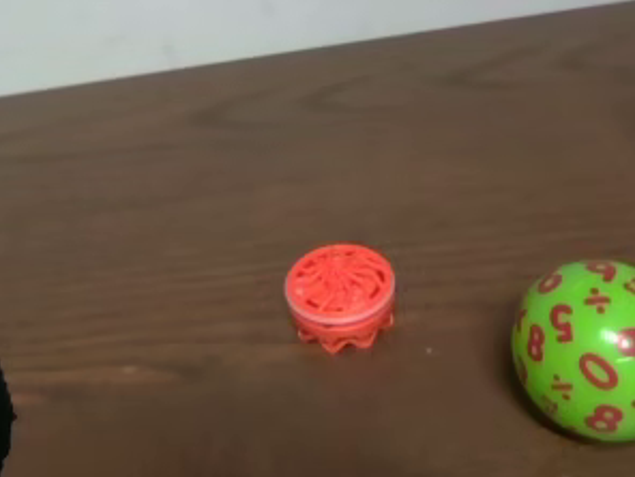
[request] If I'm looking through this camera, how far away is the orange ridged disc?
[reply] 31.6 cm
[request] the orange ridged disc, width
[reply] 4.9 cm
